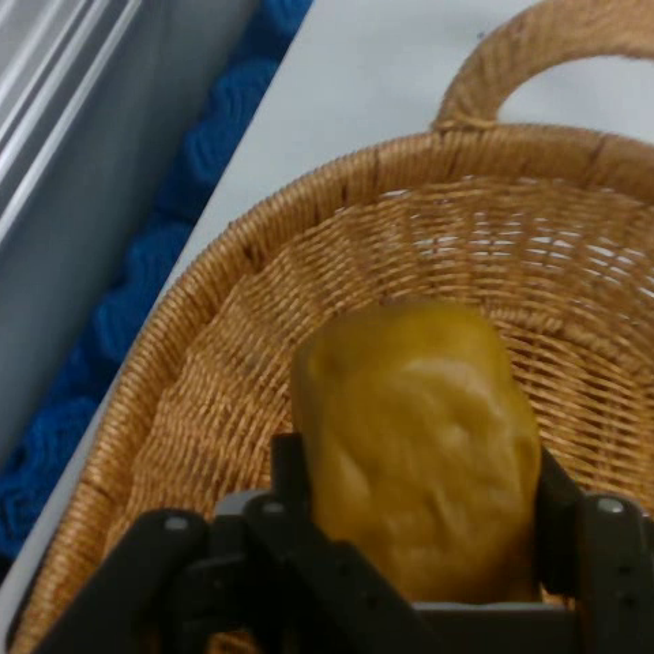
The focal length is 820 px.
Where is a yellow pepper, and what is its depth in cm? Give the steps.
Position in the image: (416, 423)
Endpoints: (306, 460), (539, 447)
Apparent span = √((539 − 306)² + (460 − 447)²) = 233 px
Physical span ≈ 4.3 cm
Distance = focal length × physical span / apparent span = 820 × 4.3 / 233 = 15.1 cm
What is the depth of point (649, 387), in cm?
31.8
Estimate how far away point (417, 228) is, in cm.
31.6
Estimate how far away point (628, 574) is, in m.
0.110
